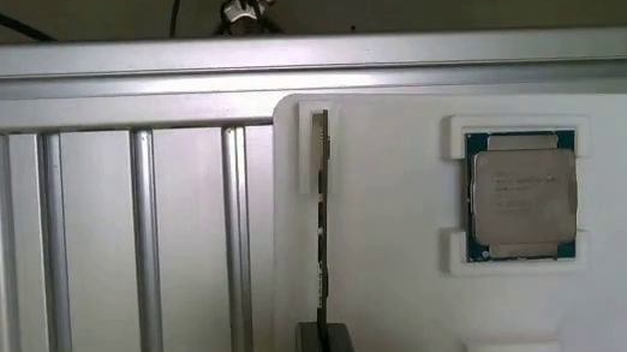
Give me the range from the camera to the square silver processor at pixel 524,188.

Close to 18.5 centimeters.

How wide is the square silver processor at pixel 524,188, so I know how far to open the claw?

My estimate is 4.2 centimeters.

